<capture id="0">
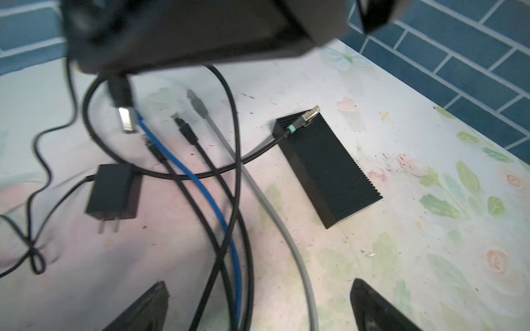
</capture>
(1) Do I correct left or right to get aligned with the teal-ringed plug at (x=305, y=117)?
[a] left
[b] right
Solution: b
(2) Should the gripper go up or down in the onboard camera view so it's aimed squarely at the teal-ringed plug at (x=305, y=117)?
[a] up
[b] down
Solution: a
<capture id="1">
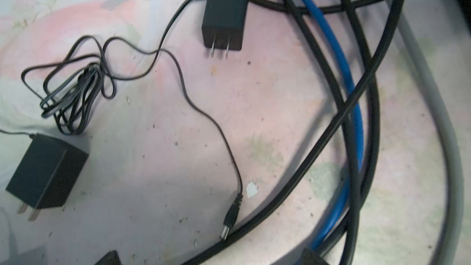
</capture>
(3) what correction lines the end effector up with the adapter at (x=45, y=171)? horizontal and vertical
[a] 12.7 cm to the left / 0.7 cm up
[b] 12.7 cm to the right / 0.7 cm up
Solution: a
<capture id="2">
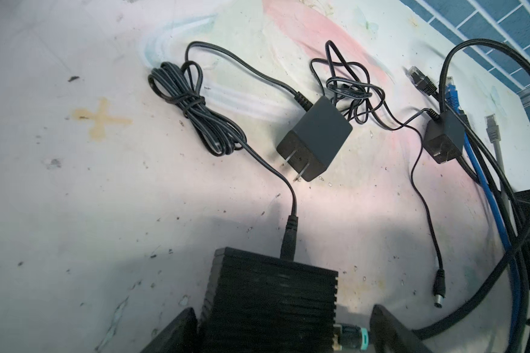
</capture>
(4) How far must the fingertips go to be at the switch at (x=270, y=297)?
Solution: 0.9 cm
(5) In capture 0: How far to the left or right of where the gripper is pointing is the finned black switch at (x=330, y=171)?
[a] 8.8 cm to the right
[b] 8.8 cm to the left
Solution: a
